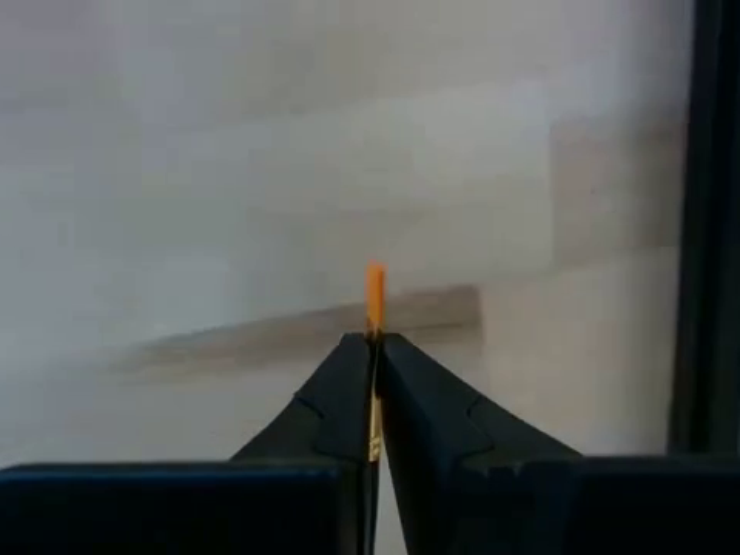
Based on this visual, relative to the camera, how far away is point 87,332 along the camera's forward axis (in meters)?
0.113

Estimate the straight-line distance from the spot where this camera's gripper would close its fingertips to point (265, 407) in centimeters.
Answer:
3.6

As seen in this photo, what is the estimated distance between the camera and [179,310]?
11.4cm

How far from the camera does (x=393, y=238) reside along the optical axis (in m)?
0.113

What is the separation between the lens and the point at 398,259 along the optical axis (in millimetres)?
115

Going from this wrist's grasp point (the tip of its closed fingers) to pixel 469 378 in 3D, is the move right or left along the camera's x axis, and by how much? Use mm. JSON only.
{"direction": "right", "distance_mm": 21}

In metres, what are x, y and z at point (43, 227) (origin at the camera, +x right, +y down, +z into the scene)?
(-0.071, -0.011, 0.104)

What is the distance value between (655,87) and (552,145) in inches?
0.94

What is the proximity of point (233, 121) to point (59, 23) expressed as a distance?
37 mm

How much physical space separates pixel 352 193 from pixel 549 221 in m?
0.045

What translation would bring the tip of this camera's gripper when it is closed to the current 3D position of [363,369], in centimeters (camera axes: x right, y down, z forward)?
(-0.4, -0.2, -2.4)

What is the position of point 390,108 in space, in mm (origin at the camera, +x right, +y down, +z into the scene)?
(4, -35, 104)

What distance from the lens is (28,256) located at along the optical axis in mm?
106

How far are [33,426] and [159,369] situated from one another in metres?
0.037

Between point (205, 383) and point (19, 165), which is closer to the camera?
point (19, 165)

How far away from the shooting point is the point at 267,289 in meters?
0.114

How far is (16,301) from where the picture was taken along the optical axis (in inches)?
4.29

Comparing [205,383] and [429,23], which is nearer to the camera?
[429,23]

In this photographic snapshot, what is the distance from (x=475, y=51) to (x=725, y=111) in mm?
52

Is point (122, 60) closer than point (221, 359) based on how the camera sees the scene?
Yes

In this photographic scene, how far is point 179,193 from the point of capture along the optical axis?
10.5cm

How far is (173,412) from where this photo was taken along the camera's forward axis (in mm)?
122

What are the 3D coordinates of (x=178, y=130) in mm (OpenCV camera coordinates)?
(-40, -30, 101)

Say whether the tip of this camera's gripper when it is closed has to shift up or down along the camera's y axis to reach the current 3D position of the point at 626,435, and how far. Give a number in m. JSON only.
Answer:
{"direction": "down", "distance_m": 0.024}
